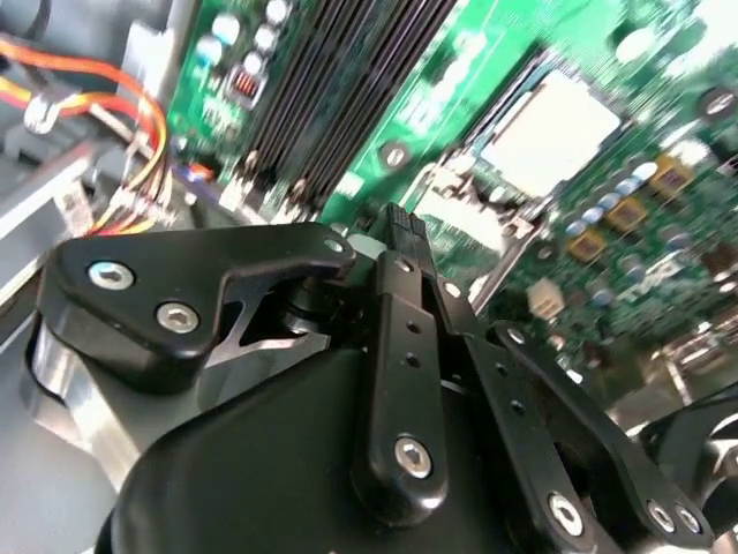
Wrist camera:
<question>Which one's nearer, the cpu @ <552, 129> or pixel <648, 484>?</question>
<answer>pixel <648, 484></answer>
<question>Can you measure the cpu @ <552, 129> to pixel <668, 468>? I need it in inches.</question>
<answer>5.1 in</answer>
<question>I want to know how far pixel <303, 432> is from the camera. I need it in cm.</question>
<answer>6.7 cm</answer>
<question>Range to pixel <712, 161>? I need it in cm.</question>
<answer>15.7 cm</answer>
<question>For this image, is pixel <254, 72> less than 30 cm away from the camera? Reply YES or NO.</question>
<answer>YES</answer>
